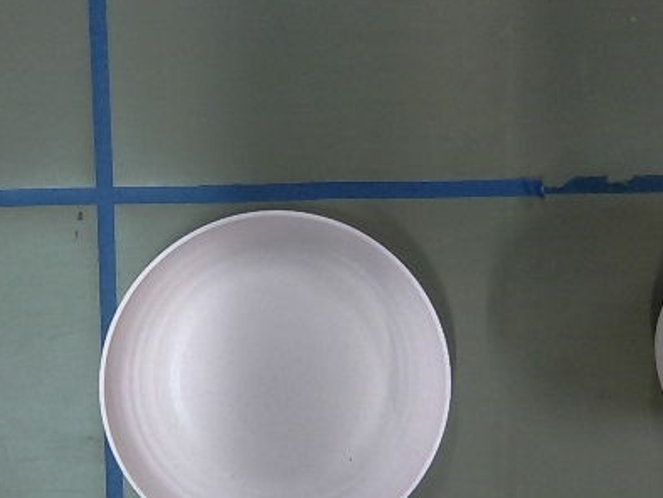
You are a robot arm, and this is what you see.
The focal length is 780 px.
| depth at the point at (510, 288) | 18.9 inches |
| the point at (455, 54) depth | 18.3 inches |
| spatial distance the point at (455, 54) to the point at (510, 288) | 5.6 inches |
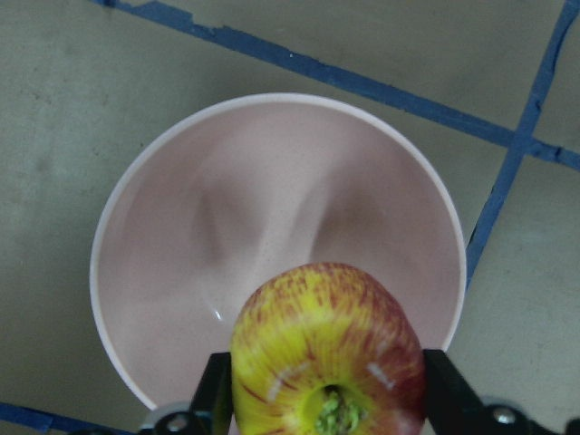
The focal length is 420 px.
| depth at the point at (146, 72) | 8.4 inches |
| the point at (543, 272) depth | 9.9 inches |
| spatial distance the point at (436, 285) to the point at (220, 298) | 4.7 inches |
